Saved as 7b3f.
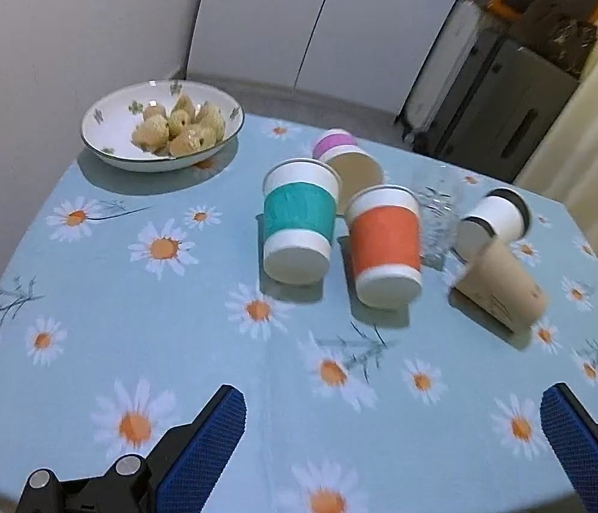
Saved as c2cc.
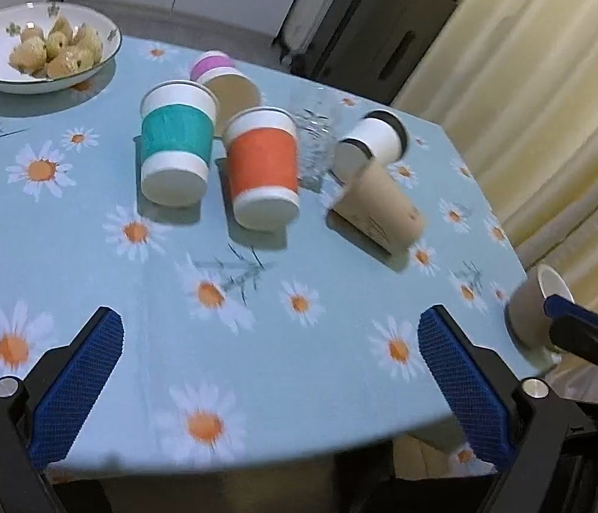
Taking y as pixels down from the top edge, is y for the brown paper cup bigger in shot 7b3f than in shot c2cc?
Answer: Yes
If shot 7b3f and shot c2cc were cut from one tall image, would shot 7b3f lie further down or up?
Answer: Up
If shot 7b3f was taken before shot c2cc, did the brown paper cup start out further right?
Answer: Yes
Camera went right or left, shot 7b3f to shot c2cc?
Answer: Right
